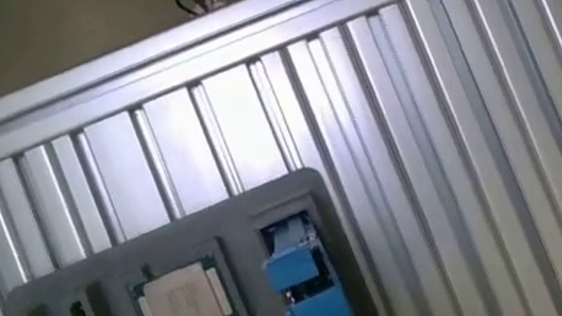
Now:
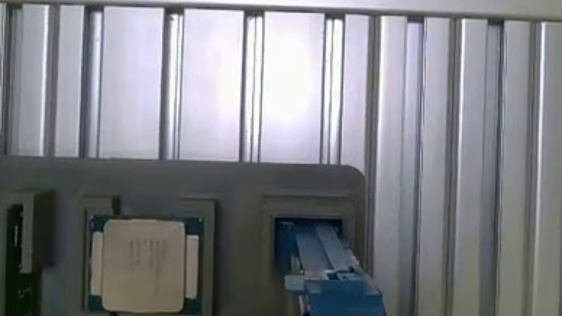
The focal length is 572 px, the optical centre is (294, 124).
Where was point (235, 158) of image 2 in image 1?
[225, 196]
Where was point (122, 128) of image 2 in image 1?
[135, 211]
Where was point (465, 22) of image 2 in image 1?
[350, 24]
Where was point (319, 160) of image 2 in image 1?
[288, 170]
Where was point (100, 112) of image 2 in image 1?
[112, 207]
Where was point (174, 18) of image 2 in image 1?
[138, 113]
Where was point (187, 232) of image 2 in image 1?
[205, 268]
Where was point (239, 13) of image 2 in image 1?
[183, 90]
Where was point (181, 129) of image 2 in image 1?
[178, 193]
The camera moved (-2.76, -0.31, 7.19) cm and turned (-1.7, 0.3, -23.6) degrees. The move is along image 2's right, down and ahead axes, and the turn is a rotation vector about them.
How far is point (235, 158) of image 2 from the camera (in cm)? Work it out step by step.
Same point in image 1: (225, 196)
Lens distortion: small
With the camera's turn undone = (225, 196) rotated by (1.7, -0.3, 23.6) degrees = (203, 145)
Disparity in x = 203 - 235 = -32 px
Pixels from centre = 203 - 294 = -91 px
Depth = (focal length * move right - pixels from centre * move ahead) / disparity = (572 * (-2.76) - (-91) * 7.19) / (-32) = (-1578.72 - (-654.29)) / (-32) = -924.43 / (-32) = 28.9 cm
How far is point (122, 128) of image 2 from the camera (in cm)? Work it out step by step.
Same point in image 1: (135, 211)
Lens distortion: small
With the camera's turn undone = (135, 211) rotated by (1.7, -0.3, 23.6) degrees = (114, 123)
Disparity in x = 114 - 122 = -8 px, too small to triangulate
Depth ~ 28.0 cm
